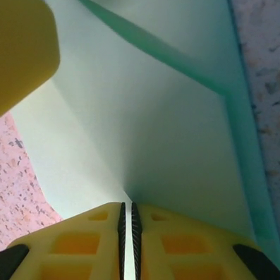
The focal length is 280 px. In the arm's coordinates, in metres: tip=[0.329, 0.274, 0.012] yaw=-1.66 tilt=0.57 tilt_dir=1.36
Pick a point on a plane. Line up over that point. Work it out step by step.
Plane: pixel (145, 118)
Spot straight below the gripper: (133, 211)
Error right in the image ≈ 0.004 m
Error up in the image ≈ 0.036 m
Image right, in the arm's axes = (cos(yaw), sin(yaw)) = (cos(-1.66), sin(-1.66)) = (-0.089, -0.996)
Image up, in the arm's axes = (-sin(yaw), cos(yaw)) = (0.996, -0.089)
Move = error right × image right + error up × image up = 0.004 × (-0.089, -0.996) + 0.036 × (0.996, -0.089) = (0.035, -0.007) m
Target = tip + move = (0.329, 0.274) + (0.035, -0.007) = (0.364, 0.267) m
Distance to move = √(0.035² + (-0.007)²) = 0.036 m
Already lined up (within 0.02 m)? 0.036 ≥ 0.02, so no
